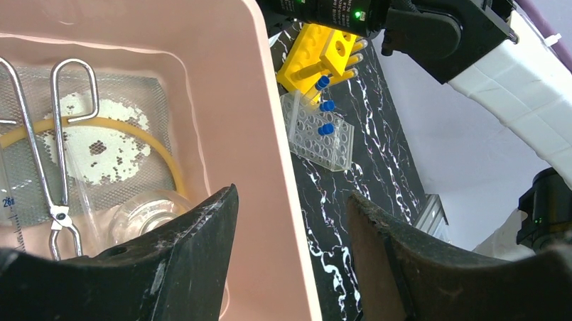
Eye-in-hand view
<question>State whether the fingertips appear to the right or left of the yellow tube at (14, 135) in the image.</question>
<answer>Right.</answer>
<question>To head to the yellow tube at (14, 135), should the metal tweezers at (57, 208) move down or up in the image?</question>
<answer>Up.</answer>
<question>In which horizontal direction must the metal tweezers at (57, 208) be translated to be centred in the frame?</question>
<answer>Right.</answer>
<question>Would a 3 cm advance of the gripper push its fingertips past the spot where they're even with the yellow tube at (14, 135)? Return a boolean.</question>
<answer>False</answer>
